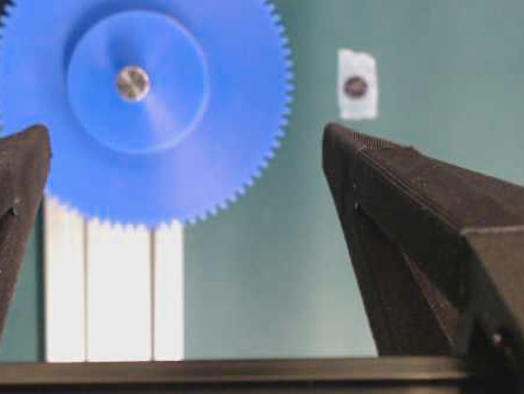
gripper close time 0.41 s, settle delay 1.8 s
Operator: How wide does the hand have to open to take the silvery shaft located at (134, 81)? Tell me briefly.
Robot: About 0.5 in across.
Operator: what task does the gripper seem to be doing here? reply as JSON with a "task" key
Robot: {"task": "working with a blue gear, maybe picking or placing it"}
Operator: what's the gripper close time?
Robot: 0.41 s
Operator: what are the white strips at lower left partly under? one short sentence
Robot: The white strips are partly under the blue toothed wheel.
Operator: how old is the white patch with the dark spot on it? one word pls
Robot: Unknown
